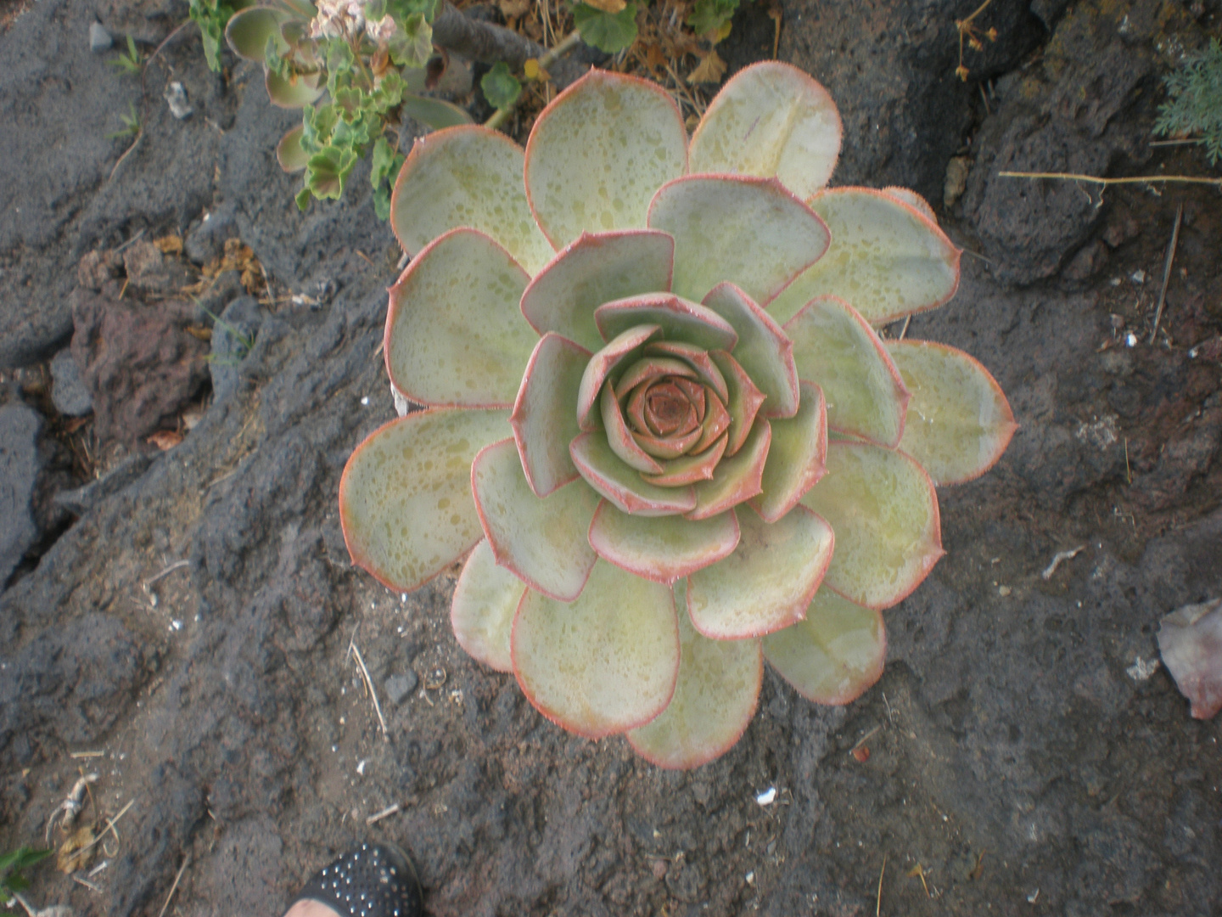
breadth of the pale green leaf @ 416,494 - 10.4 cm
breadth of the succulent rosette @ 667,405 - 37.7 cm
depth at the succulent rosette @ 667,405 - 46.9 cm
